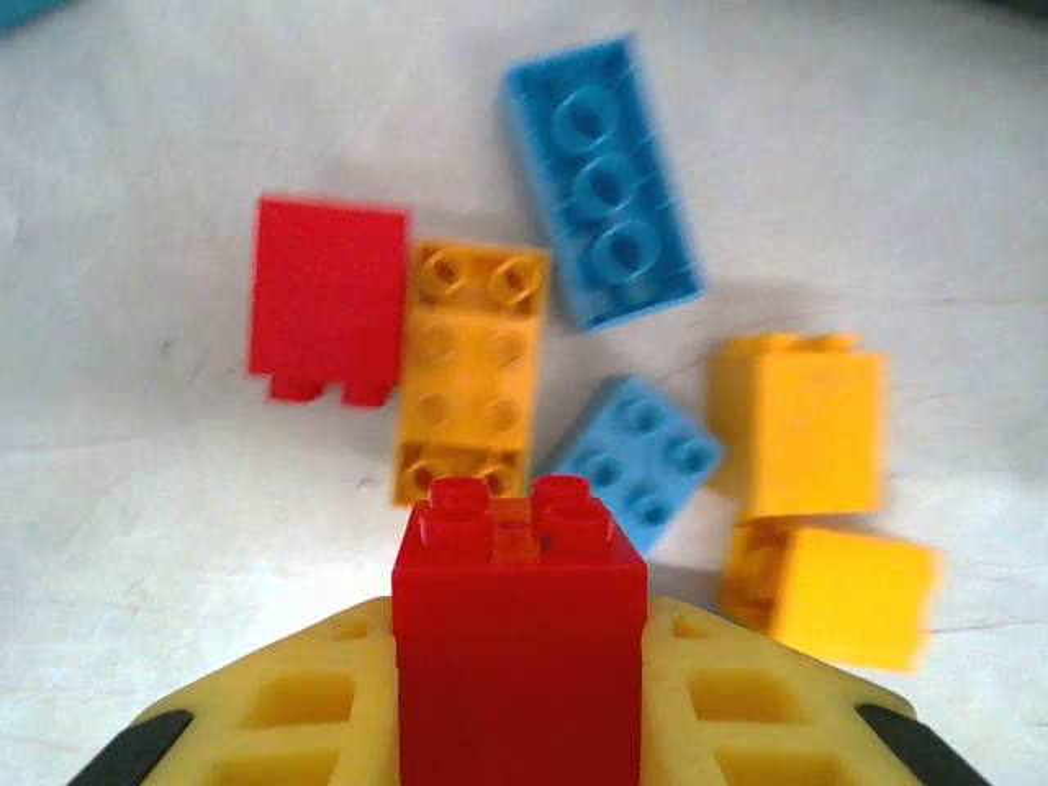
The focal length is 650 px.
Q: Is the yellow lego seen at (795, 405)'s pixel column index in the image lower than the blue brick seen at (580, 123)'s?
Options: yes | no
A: no
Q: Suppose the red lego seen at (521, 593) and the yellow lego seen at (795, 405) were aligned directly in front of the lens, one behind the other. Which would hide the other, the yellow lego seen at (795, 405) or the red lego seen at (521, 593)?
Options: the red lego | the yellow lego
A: the red lego
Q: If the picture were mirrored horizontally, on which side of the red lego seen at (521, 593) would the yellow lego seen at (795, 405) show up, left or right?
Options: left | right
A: left
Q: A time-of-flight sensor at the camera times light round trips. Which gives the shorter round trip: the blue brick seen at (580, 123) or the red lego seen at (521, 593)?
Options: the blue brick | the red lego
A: the red lego
